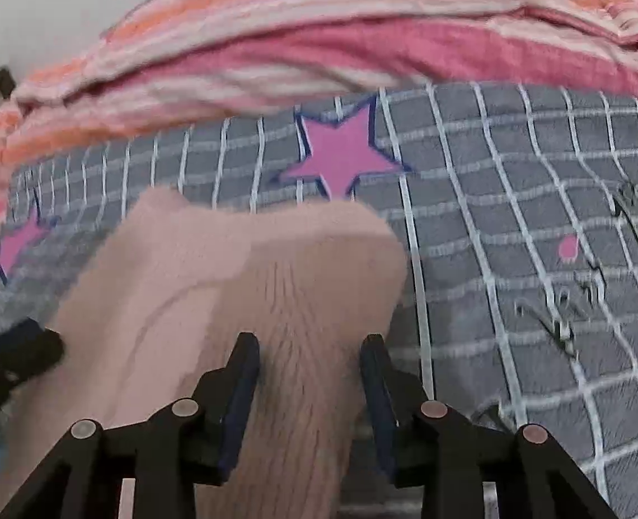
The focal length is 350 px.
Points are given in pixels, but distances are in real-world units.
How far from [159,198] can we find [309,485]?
10.26 inches

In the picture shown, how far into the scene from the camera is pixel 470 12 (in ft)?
0.79

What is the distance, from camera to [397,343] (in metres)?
0.17

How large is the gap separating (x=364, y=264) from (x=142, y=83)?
0.36 m

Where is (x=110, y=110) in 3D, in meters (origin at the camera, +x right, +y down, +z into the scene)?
(-0.274, -0.197, 0.364)

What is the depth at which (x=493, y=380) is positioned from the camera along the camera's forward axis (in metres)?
0.14

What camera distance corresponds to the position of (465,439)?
0.07 meters

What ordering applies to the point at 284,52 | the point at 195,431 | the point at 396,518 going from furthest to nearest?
the point at 284,52
the point at 396,518
the point at 195,431

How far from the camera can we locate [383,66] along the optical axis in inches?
11.00

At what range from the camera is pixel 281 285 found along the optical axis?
0.520ft

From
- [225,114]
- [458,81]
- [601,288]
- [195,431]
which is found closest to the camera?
[195,431]

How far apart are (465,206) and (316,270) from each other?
0.14 metres

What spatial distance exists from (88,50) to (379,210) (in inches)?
21.26

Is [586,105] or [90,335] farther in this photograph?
[586,105]

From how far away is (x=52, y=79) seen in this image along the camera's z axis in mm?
378

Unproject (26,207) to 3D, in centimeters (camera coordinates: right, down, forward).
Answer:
(-47.5, -8.4, 40.6)

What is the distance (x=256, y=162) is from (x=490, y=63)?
0.795ft

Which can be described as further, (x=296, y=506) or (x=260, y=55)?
(x=260, y=55)

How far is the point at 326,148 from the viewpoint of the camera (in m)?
0.30

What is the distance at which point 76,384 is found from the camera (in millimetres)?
146

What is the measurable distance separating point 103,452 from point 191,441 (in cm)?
2.3

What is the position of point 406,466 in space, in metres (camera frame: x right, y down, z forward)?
(0.020, 0.046, 0.066)

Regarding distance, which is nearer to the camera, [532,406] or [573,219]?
[532,406]
